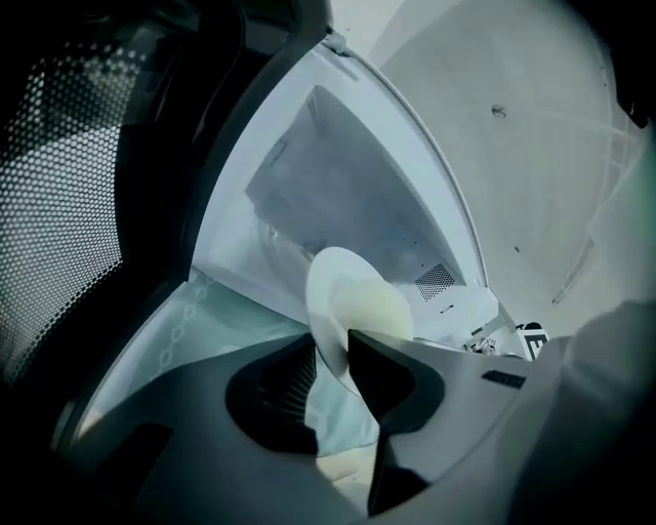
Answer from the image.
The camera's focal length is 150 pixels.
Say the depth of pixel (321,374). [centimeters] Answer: 18.8
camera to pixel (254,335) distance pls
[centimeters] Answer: 16.5
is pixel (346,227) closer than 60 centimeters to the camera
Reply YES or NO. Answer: YES.
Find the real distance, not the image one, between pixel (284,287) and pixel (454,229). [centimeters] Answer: 19.5
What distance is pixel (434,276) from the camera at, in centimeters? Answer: 23.0
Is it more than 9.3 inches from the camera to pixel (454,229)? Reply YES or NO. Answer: NO.
